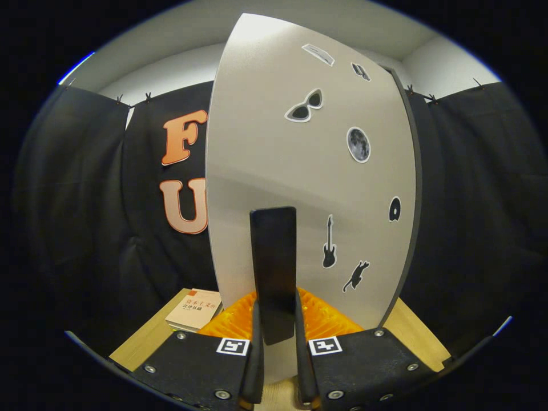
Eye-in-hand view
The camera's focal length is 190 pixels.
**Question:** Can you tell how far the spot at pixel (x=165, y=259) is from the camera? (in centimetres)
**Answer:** 82.8 cm.

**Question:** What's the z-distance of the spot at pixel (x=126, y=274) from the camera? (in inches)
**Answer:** 28.2 in.

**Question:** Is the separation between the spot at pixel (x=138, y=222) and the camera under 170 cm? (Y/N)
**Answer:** Y.

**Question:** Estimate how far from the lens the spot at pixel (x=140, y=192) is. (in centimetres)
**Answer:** 80.1 cm.

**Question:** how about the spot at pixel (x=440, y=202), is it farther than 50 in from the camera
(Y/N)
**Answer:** N.

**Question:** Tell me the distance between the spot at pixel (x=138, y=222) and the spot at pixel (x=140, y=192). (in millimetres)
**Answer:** 179 mm.

